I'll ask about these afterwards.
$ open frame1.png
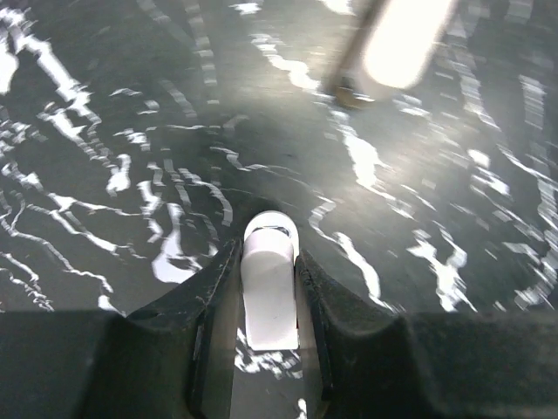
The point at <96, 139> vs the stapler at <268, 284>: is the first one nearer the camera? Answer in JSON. {"value": false}
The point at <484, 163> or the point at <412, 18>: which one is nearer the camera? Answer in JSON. {"value": "point at <412, 18>"}
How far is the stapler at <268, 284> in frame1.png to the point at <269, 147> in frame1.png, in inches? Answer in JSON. {"value_in": 3.2}
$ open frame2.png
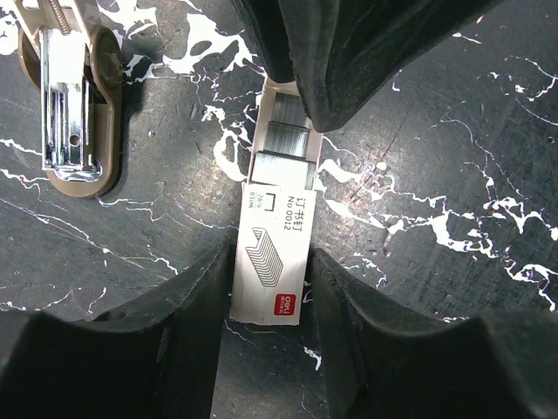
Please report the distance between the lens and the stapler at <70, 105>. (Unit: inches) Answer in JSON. {"value_in": 5.1}
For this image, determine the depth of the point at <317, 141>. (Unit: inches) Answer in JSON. {"value_in": 5.8}
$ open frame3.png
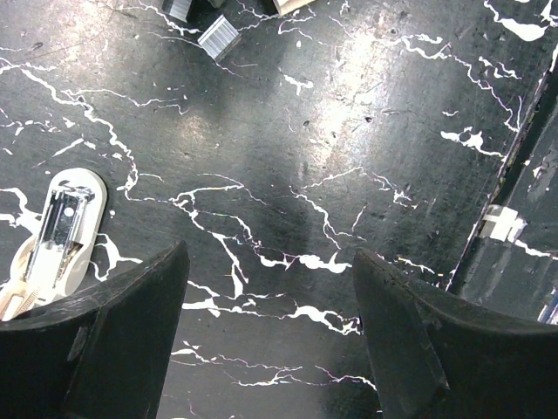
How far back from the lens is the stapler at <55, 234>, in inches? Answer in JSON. {"value_in": 6.8}
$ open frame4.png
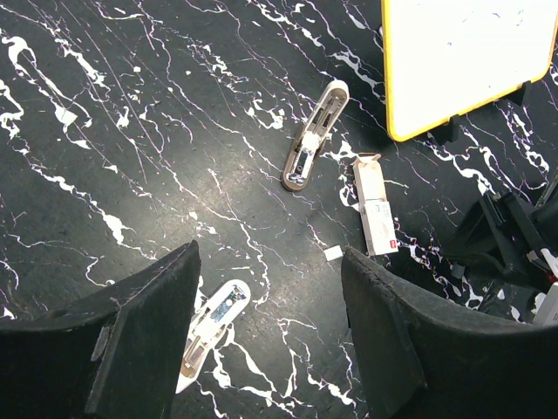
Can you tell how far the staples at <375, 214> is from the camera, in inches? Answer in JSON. {"value_in": 14.0}
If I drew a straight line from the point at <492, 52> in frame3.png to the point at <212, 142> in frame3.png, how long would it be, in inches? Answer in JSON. {"value_in": 6.4}
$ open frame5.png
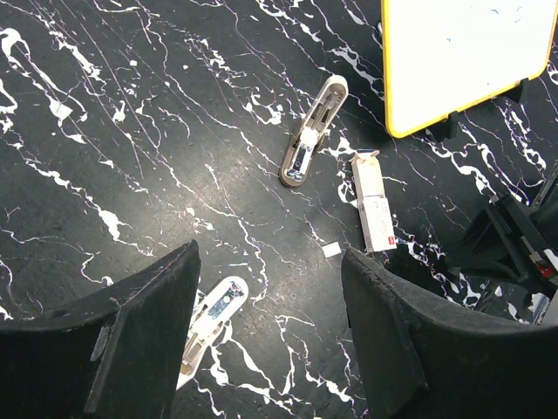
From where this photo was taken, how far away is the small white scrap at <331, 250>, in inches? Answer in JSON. {"value_in": 13.9}
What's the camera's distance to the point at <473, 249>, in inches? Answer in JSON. {"value_in": 13.9}
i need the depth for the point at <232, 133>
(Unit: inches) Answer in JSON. {"value_in": 13.5}
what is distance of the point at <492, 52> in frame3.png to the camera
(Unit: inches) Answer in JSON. {"value_in": 7.4}
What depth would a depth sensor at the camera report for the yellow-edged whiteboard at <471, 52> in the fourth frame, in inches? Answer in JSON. {"value_in": 15.0}
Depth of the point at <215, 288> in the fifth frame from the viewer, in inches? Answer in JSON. {"value_in": 12.0}
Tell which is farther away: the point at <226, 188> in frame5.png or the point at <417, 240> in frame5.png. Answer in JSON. {"value": "point at <417, 240> in frame5.png"}
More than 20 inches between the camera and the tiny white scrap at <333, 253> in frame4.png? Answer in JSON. {"value": false}
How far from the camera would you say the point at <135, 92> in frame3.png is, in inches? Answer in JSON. {"value_in": 7.0}
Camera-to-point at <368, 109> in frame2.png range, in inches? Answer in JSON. {"value_in": 6.0}
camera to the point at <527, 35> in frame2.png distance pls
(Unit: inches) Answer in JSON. {"value_in": 6.0}
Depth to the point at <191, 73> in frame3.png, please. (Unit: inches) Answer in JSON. {"value_in": 7.0}
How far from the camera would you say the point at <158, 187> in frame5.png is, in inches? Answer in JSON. {"value_in": 12.3}
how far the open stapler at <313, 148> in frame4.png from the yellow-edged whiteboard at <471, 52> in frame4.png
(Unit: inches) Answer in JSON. {"value_in": 8.6}
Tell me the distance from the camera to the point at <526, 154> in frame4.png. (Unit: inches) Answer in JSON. {"value_in": 18.4}
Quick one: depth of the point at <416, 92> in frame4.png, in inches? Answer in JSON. {"value_in": 14.2}
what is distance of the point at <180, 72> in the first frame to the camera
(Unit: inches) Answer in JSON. {"value_in": 7.0}
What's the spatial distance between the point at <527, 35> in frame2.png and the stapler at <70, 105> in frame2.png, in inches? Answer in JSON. {"value_in": 7.8}
